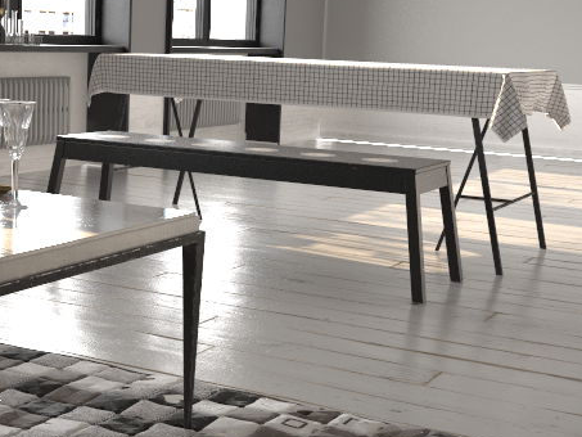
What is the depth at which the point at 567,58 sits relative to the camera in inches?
367

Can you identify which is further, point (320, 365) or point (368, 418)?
point (320, 365)

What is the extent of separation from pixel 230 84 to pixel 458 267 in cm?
127

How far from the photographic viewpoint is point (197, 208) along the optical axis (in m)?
5.46

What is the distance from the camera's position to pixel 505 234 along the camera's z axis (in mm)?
5498

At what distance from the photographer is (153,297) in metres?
3.84

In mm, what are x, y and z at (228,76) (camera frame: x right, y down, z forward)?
(-271, -609, 4861)

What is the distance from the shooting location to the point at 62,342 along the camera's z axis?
3212 mm

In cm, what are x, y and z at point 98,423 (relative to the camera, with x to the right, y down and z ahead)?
(-43, 46, 251)

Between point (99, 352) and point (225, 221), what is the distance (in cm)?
239

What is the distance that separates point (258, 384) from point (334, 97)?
1.98 meters

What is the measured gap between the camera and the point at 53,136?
23.1 ft

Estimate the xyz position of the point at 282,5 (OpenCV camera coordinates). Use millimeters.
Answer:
(-77, -1744, 9330)

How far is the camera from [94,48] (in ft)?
23.0

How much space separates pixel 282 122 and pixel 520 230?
4.21 meters

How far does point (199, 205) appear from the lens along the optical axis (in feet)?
19.6

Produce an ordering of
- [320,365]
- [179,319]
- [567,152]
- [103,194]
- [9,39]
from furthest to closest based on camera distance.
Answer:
[567,152] → [9,39] → [103,194] → [179,319] → [320,365]

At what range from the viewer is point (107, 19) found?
7356mm

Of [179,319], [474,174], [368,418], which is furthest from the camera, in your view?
[474,174]

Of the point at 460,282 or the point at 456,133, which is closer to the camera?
the point at 460,282

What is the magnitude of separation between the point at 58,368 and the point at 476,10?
7.31 m

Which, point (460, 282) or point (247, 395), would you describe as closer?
point (247, 395)

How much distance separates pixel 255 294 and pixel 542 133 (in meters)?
6.01
